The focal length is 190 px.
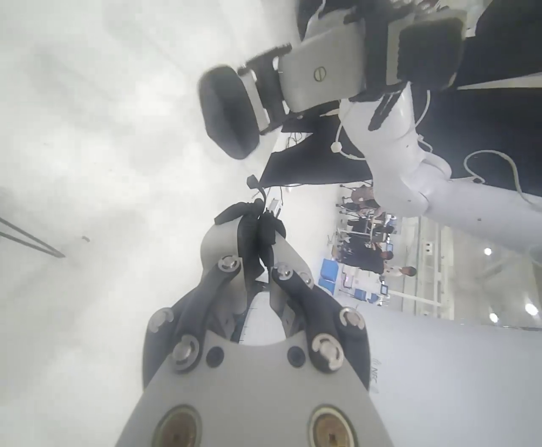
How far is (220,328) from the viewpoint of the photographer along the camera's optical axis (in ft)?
0.255

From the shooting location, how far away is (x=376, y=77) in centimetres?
11.6

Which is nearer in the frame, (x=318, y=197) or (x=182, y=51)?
(x=182, y=51)

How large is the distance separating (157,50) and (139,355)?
0.387 m

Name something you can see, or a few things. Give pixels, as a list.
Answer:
- thin black zip tie (253,184)

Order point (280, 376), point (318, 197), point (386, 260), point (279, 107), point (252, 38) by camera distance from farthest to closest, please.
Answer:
point (386, 260), point (318, 197), point (252, 38), point (279, 107), point (280, 376)

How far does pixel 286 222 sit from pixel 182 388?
205.0 centimetres

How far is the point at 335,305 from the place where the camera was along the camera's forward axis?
0.250 feet

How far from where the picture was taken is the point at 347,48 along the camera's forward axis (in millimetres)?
115

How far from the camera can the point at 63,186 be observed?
176 millimetres

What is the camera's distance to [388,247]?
435.2 cm

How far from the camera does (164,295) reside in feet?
0.892

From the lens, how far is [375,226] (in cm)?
410.3

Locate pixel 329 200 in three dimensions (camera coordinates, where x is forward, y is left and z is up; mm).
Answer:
(3370, -1228, 379)

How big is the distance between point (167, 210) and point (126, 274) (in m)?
0.092

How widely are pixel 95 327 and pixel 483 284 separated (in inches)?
239.15

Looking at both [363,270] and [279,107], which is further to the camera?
[363,270]

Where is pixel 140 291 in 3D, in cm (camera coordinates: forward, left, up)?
(24.4, 15.5, -9.0)
